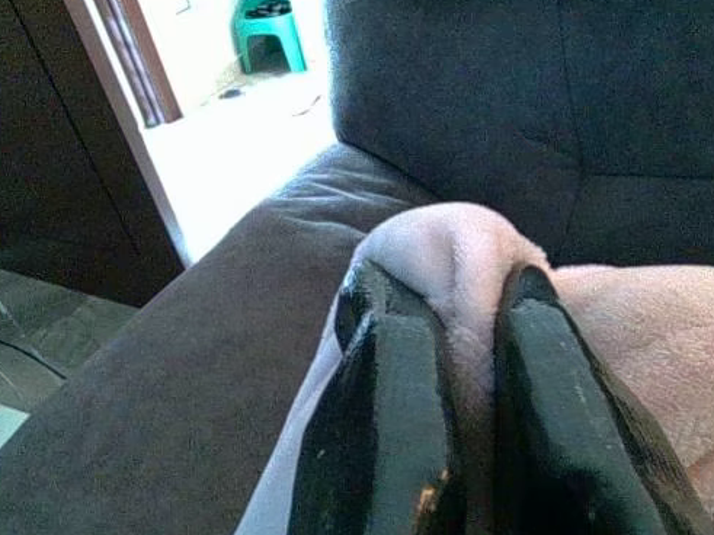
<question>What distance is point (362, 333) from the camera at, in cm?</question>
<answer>Around 7.3 cm.</answer>
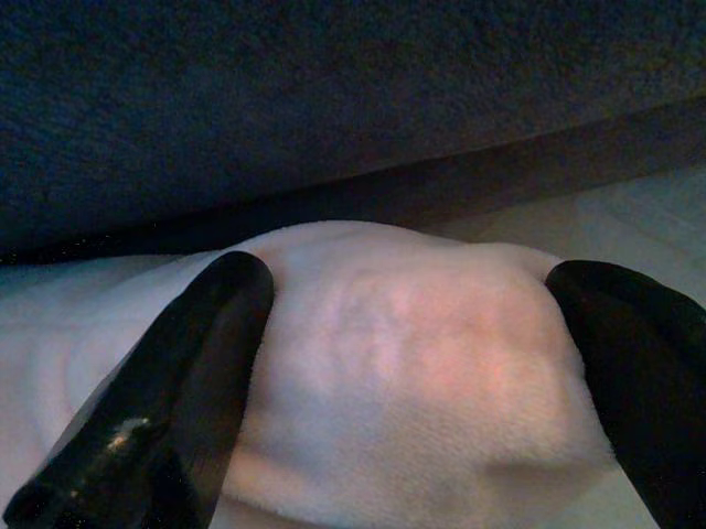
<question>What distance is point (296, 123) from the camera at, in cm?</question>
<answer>Around 10.3 cm.</answer>
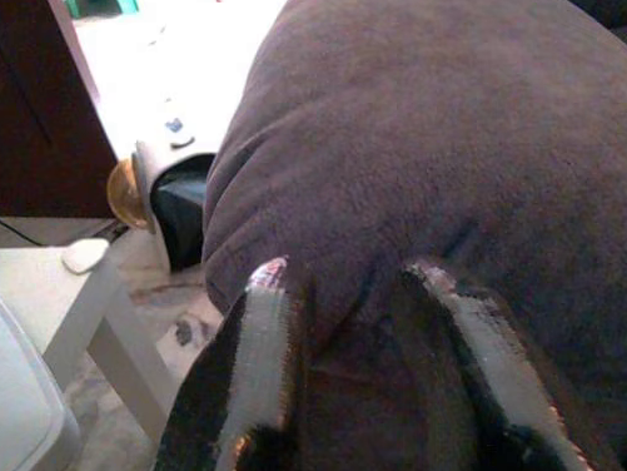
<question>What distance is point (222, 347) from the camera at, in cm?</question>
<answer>Around 6.9 cm.</answer>
